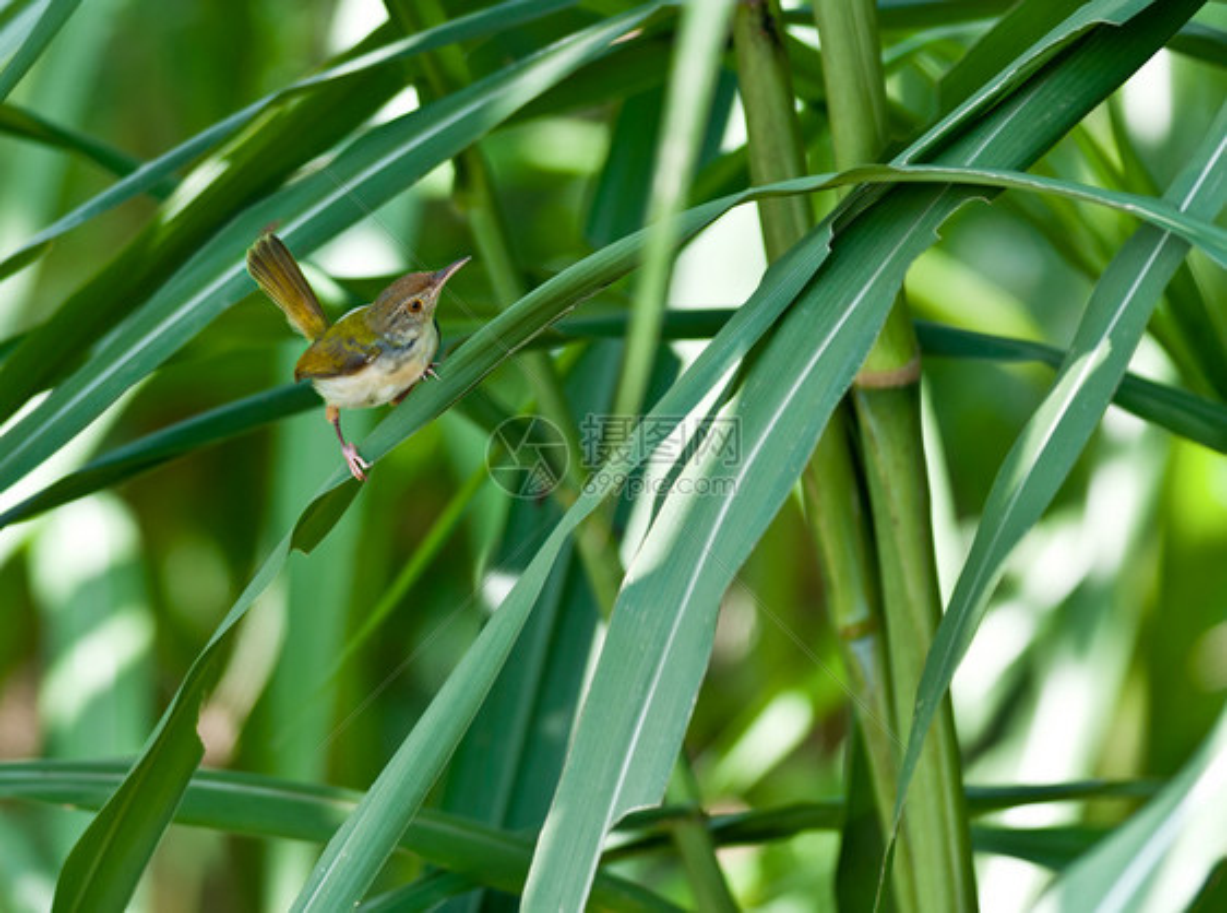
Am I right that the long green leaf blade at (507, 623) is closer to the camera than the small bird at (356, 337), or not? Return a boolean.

True

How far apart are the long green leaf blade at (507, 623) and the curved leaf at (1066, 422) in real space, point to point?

About 20.7 centimeters.

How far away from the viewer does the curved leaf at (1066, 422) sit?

Its depth is about 71.1 centimeters.

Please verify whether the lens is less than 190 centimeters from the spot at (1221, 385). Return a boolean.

True

